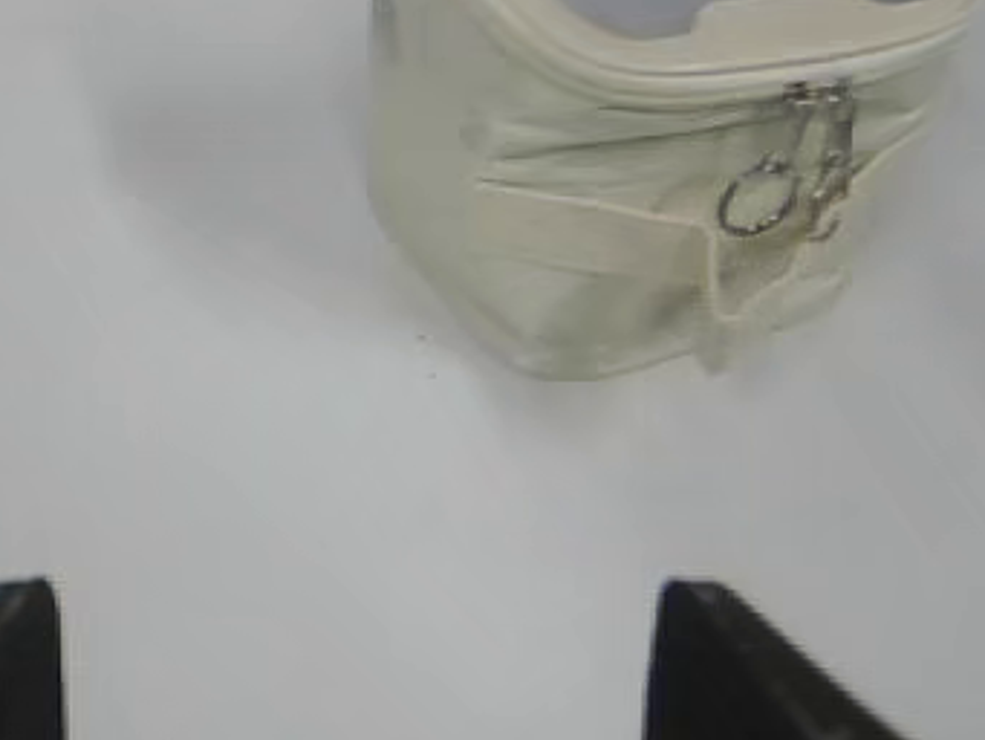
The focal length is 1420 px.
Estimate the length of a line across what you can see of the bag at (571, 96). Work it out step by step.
True size ≈ 19.2 cm
Edges: (370, 111), (944, 70)
Size in pixels = √((944 − 370)² + (111 − 70)²) = 575 px
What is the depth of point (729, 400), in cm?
49.1
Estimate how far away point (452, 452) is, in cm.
47.2
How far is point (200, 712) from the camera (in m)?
0.404
